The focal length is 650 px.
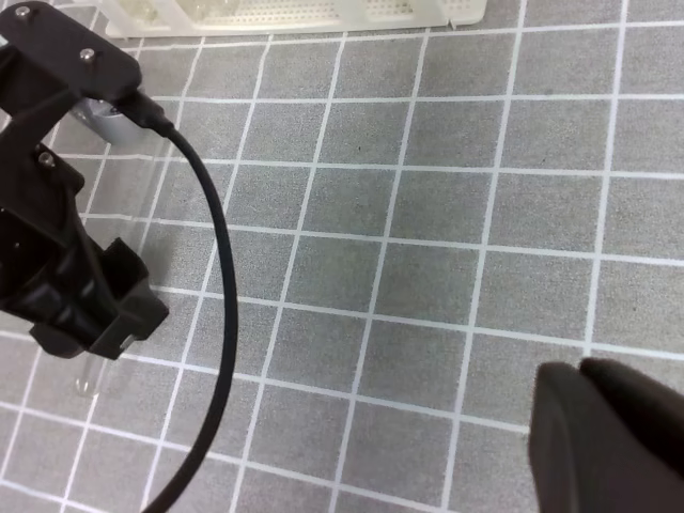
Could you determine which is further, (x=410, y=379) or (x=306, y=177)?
(x=306, y=177)

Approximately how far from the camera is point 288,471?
29.1cm

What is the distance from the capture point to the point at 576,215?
278 mm

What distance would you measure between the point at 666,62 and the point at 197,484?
0.28 meters

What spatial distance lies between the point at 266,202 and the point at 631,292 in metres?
0.18

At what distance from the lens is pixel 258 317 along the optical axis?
32.0 centimetres

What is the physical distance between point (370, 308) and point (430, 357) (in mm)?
37

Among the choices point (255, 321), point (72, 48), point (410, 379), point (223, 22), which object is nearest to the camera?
point (72, 48)

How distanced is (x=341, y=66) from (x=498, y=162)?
0.343 ft

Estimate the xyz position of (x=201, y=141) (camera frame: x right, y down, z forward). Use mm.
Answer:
(-73, -75, 367)

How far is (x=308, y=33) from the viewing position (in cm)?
36.0

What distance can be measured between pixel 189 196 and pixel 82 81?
12.8 centimetres

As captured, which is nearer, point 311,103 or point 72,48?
point 72,48

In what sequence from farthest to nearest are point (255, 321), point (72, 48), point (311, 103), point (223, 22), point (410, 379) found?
point (223, 22) > point (311, 103) > point (255, 321) > point (410, 379) > point (72, 48)

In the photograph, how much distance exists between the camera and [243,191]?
346mm

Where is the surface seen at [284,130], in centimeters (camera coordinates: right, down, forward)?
(-2.4, -7.7, 34.8)

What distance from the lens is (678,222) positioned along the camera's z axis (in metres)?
0.26

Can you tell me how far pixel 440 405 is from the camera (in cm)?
27.5

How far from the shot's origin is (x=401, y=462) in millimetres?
274

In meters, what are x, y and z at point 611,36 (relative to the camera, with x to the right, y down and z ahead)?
(0.127, -0.108, 0.296)

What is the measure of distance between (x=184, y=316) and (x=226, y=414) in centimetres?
5.8

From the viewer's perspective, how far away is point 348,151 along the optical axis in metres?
0.33

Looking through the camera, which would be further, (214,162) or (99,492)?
(214,162)
